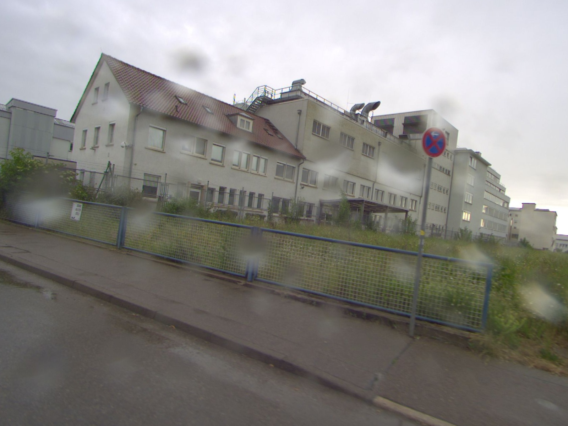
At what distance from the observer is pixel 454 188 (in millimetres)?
62562

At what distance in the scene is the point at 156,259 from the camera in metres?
8.62

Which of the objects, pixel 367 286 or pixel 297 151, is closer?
pixel 367 286

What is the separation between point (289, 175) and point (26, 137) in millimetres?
50469

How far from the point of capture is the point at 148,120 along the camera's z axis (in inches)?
927

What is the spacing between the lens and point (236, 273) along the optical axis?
24.4 feet

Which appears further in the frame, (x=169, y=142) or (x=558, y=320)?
(x=169, y=142)

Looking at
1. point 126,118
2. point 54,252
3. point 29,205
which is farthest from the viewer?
point 126,118

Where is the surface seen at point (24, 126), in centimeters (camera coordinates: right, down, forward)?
(-4231, -1352, 6027)

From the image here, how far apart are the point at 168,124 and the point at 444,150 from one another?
2273 cm

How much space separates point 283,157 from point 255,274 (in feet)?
85.1

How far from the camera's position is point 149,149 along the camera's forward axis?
77.9ft

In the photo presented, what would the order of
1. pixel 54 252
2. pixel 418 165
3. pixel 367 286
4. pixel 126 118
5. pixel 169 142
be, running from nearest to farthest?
1. pixel 367 286
2. pixel 54 252
3. pixel 126 118
4. pixel 169 142
5. pixel 418 165

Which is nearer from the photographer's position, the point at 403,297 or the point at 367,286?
the point at 403,297

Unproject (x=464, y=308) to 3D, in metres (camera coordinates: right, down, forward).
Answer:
(2.71, 1.38, 5.07)

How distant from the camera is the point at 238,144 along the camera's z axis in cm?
2873

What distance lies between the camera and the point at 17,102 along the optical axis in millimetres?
59674

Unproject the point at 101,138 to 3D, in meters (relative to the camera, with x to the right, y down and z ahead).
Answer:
(-12.95, -5.11, 25.91)

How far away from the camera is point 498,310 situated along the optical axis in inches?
218

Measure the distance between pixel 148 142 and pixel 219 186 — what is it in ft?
19.9

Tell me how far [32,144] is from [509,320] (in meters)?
72.9

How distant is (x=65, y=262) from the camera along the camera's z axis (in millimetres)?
7402

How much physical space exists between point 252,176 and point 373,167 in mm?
19602
